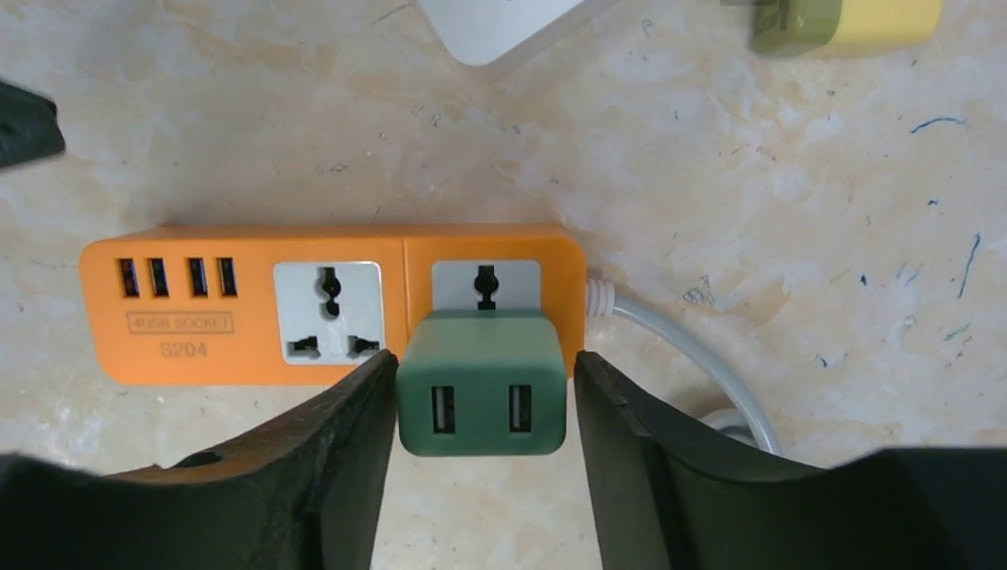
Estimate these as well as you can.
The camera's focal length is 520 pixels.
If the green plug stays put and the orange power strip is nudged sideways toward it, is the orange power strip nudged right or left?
right
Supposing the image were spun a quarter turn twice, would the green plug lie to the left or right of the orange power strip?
left
